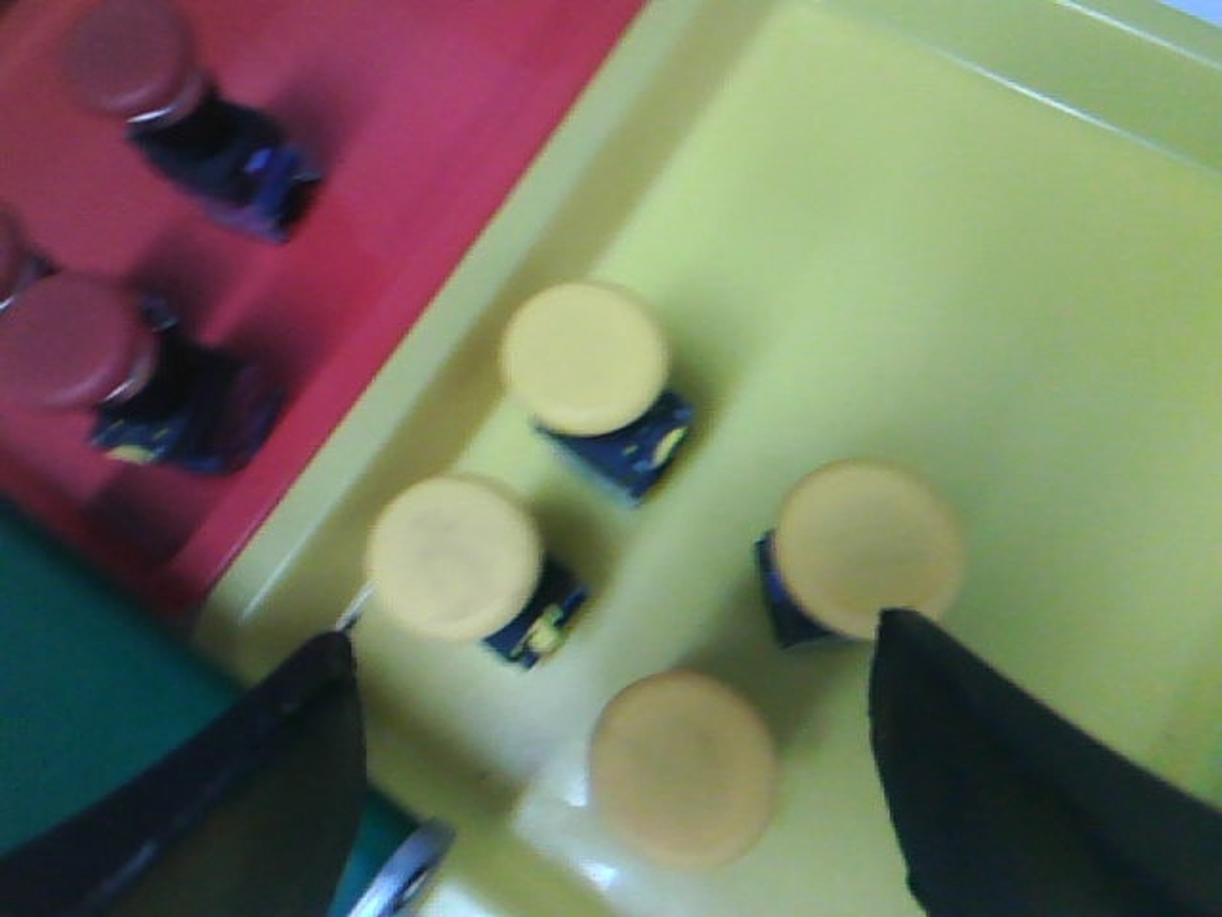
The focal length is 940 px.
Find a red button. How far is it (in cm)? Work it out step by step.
Position in the image: (73, 335)
Opposite edges: (78, 276), (78, 407)
Apparent size = 407 - 276 = 131 px
Physical size: about 3.3 cm
Depth = focal length * physical size / apparent size = 940 * 3.3 / 131 = 23.7 cm
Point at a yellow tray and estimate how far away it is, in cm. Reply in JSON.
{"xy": [919, 230], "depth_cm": 29.5}
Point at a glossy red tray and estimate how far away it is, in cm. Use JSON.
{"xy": [426, 104], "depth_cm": 32.9}
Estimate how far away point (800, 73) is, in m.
0.316
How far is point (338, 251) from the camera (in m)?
0.316
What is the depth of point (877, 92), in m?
0.311
